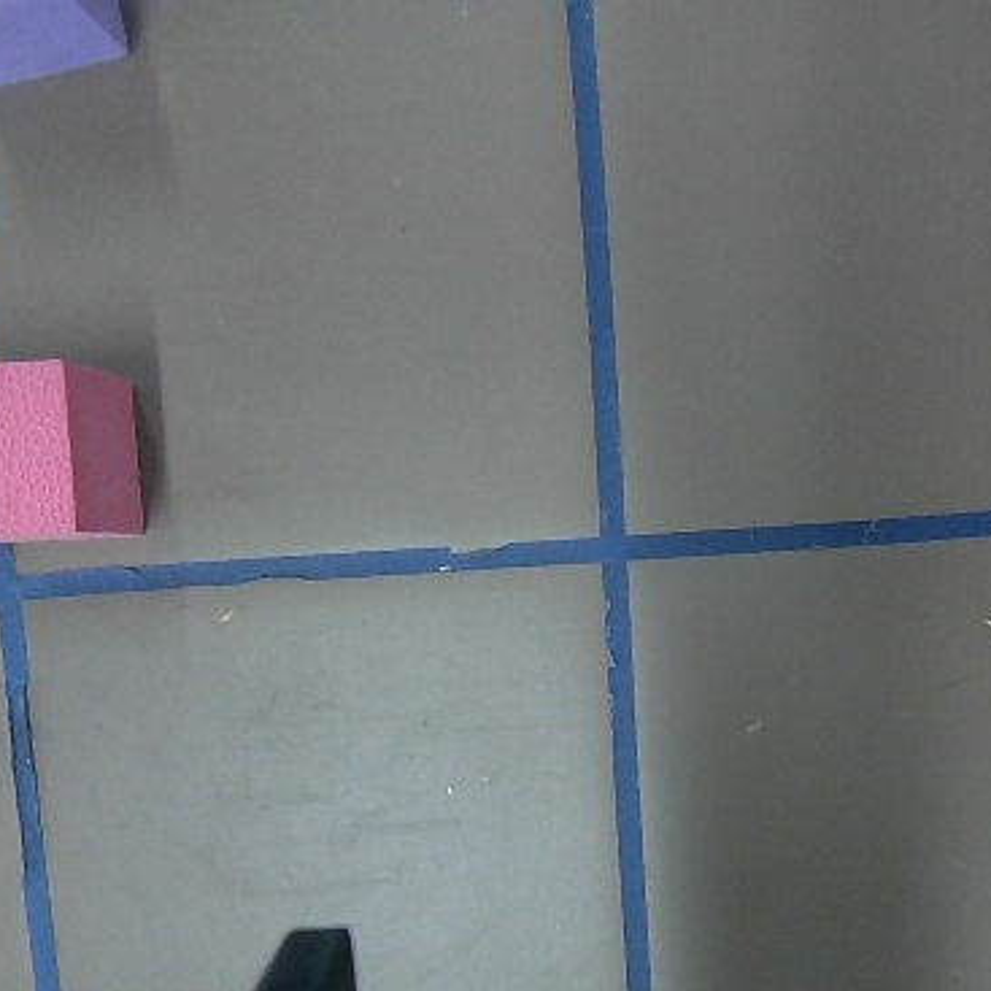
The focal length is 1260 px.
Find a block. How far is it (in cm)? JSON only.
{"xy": [17, 452], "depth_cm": 42.9}
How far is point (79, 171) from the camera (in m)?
0.478
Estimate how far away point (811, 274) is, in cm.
47.8
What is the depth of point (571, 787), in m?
0.499
